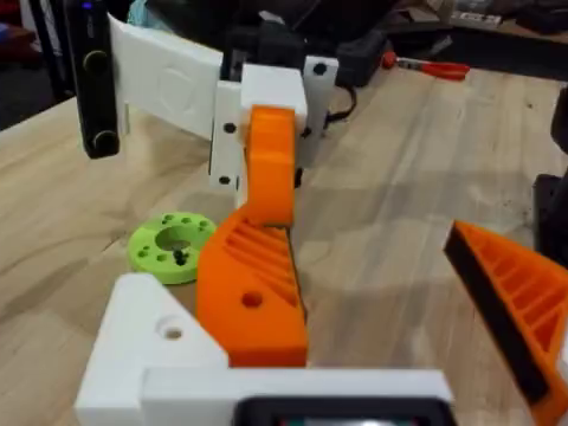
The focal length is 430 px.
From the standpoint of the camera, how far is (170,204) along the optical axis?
0.485 m

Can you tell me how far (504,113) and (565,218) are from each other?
0.358 metres

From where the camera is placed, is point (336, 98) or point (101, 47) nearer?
point (101, 47)

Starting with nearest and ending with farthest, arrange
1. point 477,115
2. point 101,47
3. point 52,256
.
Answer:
point 101,47 < point 52,256 < point 477,115

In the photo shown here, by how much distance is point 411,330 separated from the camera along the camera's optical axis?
370mm

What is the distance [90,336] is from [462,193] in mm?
440

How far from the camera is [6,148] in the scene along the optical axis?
567 mm

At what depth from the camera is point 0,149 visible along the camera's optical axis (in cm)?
56.3

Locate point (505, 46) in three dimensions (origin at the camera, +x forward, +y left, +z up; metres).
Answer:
(1.273, -0.616, 0.465)

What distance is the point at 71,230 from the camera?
439 millimetres

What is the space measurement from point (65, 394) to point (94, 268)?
5.11 inches

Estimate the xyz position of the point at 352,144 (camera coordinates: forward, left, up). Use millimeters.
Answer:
(624, -95, 96)

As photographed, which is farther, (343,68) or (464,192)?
(343,68)

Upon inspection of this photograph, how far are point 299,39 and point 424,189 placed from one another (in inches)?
13.64

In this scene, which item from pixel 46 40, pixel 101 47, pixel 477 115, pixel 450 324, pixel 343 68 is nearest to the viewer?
pixel 101 47

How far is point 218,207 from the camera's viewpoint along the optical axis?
485mm

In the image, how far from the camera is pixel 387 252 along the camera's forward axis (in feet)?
1.466

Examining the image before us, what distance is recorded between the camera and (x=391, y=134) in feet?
2.160

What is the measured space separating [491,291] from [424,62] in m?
0.834

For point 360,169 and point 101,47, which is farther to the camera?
point 360,169

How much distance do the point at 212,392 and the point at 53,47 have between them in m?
3.101

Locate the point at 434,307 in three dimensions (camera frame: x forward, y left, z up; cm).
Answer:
(39.4, -13.2, -8.3)

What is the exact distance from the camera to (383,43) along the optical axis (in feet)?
2.878
